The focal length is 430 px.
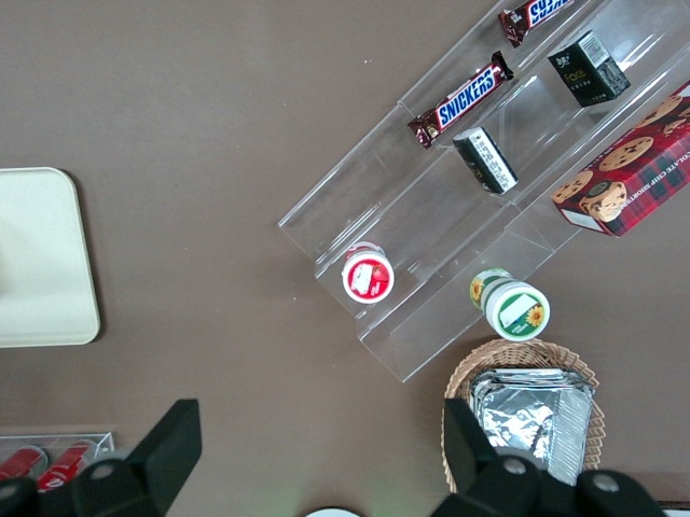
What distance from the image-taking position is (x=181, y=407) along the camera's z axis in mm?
130

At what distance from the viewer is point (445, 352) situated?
0.650 m

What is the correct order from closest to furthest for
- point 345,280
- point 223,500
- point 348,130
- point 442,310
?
point 345,280 → point 442,310 → point 348,130 → point 223,500

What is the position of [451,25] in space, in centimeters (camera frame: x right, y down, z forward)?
(12.5, -29.0, 54.2)

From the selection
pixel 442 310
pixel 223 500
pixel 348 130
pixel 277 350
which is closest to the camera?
pixel 442 310

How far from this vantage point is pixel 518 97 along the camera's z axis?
0.554 metres

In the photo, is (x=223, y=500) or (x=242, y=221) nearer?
(x=242, y=221)

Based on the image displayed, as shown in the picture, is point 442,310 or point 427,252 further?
point 427,252

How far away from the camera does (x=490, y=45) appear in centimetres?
54.1

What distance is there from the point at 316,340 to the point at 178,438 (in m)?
0.519

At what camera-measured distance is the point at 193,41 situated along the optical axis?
1.777ft

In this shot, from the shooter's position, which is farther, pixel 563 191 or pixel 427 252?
pixel 427 252

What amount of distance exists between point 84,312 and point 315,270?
34.0 cm

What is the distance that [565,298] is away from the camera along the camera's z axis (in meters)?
0.627

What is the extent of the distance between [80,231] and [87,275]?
6.3cm

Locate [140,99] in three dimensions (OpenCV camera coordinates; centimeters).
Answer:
(-27.3, -20.2, 55.7)

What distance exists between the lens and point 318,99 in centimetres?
56.0

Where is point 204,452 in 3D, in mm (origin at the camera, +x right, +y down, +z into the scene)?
(-231, 311, 675)

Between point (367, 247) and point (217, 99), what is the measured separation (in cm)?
29.6

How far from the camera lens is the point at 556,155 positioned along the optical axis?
0.558m

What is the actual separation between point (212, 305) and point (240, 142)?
0.236 m

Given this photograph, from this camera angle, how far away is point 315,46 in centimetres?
54.5

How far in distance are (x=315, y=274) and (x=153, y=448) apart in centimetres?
46.3
